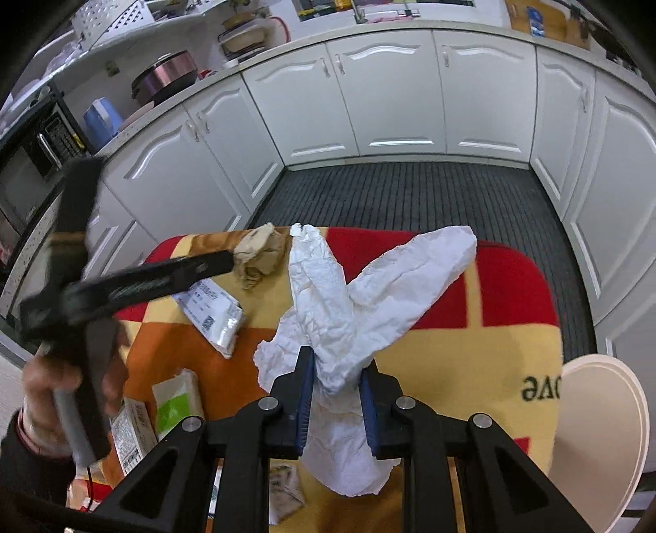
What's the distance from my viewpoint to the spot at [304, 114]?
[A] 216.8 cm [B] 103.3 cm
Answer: [B]
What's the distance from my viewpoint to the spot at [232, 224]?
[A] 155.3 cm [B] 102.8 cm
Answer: [B]
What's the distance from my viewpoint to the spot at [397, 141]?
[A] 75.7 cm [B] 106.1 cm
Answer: [B]
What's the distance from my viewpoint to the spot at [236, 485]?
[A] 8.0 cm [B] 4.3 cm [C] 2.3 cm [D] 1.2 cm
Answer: [B]
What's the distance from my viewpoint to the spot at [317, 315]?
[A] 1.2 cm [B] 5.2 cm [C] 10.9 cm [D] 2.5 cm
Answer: [C]
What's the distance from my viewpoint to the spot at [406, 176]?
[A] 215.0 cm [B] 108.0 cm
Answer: [B]
